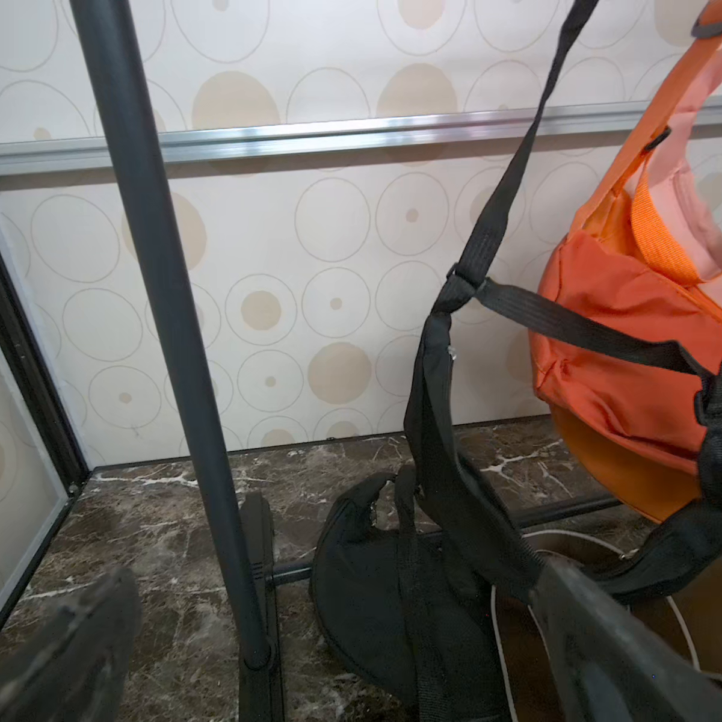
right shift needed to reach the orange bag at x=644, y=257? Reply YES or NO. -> YES
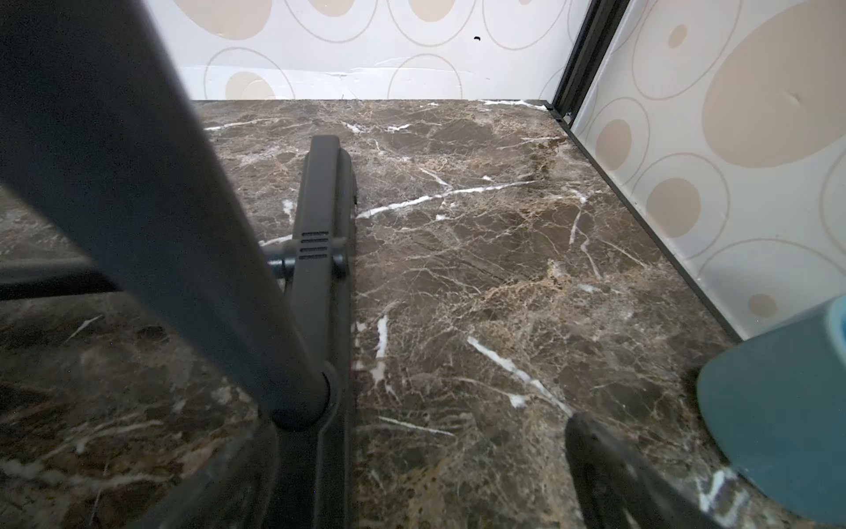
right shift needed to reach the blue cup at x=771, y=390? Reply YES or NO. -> YES
